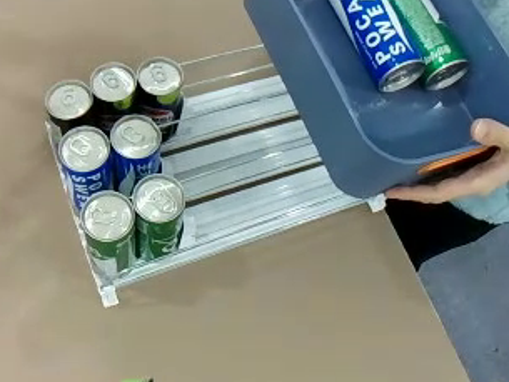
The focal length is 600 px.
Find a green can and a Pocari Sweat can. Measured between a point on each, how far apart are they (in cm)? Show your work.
Green can: at (421, 29), depth ≈ 56.6 cm
Pocari Sweat can: at (374, 22), depth ≈ 55.7 cm
Gap across the image ≈ 4.8 cm
Depth gap = 56.6 - 55.7 = 0.9 cm
Distance = √(gap across the image² + depth gap²) = √(4.8² + 0.9²) = 4.9 cm
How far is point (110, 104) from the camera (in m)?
0.620
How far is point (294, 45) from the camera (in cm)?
53.1
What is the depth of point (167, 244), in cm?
63.6
